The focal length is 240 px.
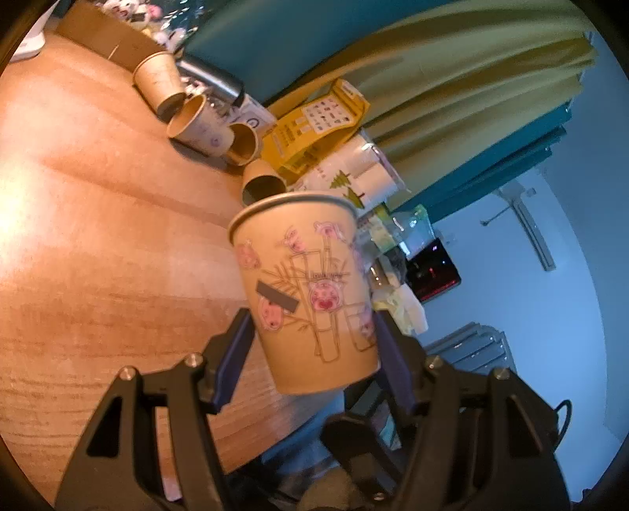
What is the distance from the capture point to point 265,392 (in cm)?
20.1

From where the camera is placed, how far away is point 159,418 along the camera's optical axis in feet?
0.349

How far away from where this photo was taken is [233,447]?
13.7cm

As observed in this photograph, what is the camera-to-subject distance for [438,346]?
2049 millimetres

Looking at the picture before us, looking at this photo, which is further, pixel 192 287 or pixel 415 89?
pixel 415 89

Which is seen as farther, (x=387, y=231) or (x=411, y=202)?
(x=411, y=202)

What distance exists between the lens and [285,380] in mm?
93

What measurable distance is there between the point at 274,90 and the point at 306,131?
0.472 feet

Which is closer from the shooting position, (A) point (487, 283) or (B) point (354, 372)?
(B) point (354, 372)

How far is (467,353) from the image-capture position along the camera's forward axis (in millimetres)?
1897

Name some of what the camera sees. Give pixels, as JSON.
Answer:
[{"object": "wooden table", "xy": [98, 244]}]

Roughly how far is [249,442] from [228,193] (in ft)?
1.023

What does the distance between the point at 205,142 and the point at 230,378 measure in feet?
1.006

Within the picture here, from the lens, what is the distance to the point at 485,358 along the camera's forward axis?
5.876 feet

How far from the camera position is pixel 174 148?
0.855ft

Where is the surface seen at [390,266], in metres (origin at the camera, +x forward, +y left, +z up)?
(0.610, -0.205, -0.031)

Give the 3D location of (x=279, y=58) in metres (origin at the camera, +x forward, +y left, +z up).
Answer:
(0.380, 0.069, 0.413)
